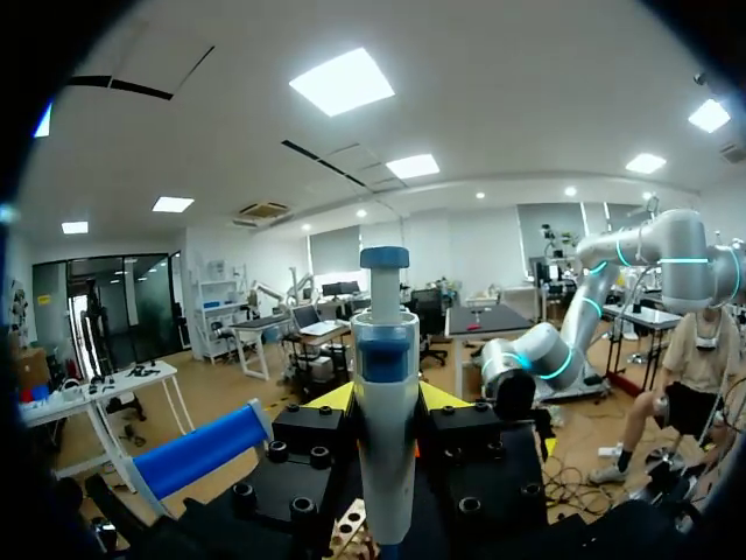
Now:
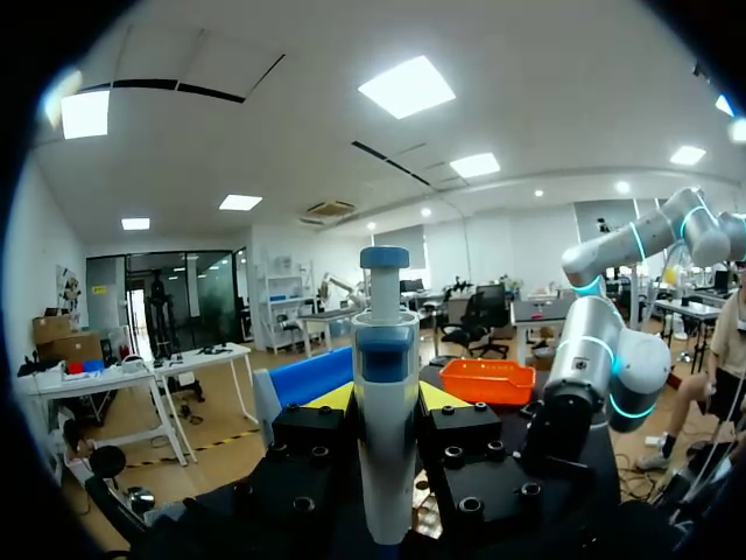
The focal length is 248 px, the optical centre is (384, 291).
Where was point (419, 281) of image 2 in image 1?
[354, 283]
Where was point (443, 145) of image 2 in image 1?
[380, 145]
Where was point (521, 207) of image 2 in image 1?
[461, 208]
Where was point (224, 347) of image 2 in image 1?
[153, 366]
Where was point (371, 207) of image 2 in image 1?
[305, 208]
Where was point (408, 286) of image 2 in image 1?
[344, 288]
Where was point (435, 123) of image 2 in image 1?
[371, 121]
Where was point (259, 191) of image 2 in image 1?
[190, 193]
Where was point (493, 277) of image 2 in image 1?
[430, 279]
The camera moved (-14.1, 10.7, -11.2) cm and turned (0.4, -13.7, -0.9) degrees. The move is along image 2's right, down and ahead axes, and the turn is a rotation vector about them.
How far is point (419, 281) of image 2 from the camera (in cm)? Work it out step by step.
In image 1: (354, 283)
Lens distortion: small
Without the rotation = (354, 283) rotated by (-0.4, 13.7, 0.9) degrees = (414, 285)
Shift in x = 414 - 419 = -5 px, too small to triangulate
Estimated depth ≈ 602.1 cm
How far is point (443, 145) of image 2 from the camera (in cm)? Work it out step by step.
In image 1: (380, 145)
Lens distortion: too large to triangulate
Estimated depth ≈ 244.6 cm
